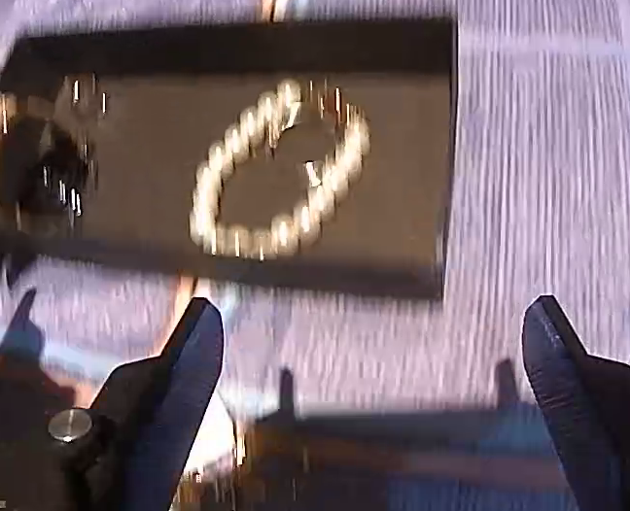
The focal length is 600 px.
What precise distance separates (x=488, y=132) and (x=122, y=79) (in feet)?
0.55

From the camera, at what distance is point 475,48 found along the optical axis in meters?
0.23

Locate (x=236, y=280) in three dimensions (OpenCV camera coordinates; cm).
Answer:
(-2.8, 0.9, 21.3)

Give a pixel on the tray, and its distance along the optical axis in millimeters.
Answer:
[236, 44], 227 millimeters

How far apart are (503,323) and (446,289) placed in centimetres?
2.3

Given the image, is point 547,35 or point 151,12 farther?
point 151,12

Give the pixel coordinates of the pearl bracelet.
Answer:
(275, 175)

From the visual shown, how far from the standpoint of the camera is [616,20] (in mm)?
219

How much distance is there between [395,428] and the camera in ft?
0.61

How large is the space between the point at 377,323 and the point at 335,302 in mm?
17

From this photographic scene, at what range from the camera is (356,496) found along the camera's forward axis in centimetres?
18.1

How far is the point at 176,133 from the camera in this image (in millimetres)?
249

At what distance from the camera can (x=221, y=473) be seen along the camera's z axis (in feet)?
0.63

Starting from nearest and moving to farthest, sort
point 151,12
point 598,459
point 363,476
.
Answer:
1. point 598,459
2. point 363,476
3. point 151,12

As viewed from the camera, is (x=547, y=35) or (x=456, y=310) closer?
(x=456, y=310)

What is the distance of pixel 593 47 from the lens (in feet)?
0.71

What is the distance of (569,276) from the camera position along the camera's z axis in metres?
0.19

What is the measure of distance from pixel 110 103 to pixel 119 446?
0.716 feet

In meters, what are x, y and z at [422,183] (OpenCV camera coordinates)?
(0.039, -0.026, 0.217)
